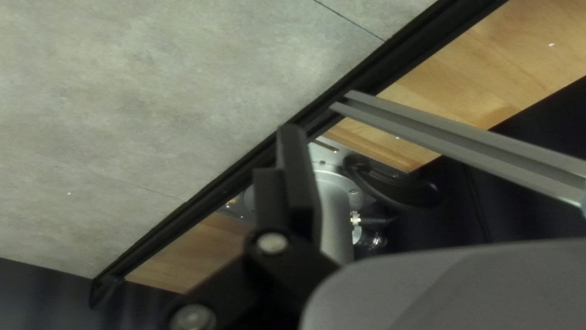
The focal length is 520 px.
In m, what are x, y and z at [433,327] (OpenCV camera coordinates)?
(0.019, 0.022, 0.073)

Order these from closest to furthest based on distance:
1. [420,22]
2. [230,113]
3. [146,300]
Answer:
[420,22] < [230,113] < [146,300]

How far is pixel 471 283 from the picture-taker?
0.079 m

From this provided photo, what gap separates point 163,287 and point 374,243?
397mm

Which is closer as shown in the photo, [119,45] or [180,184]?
[119,45]

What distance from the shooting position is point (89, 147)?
490 millimetres

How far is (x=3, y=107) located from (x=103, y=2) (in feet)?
0.561

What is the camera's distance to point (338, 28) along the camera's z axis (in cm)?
35.7

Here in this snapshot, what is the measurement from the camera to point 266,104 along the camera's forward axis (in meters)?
0.430

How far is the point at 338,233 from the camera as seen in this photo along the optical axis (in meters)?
0.507

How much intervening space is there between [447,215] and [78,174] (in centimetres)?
40.2

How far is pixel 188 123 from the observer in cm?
45.5

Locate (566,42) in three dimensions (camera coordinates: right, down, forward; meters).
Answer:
(0.195, -0.088, 0.380)

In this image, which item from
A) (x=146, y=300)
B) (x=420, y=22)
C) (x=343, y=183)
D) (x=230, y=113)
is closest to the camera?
(x=420, y=22)

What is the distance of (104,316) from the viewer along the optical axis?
2.668 feet

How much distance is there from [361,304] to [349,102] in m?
0.341

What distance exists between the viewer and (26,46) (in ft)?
1.230

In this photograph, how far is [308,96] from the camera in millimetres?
422

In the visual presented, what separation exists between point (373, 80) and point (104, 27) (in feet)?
0.659

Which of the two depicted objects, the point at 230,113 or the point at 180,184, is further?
the point at 180,184

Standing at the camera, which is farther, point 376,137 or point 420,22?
point 376,137

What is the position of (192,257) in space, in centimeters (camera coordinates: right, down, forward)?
(-13.9, 12.8, 72.0)

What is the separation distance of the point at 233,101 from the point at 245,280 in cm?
33.4
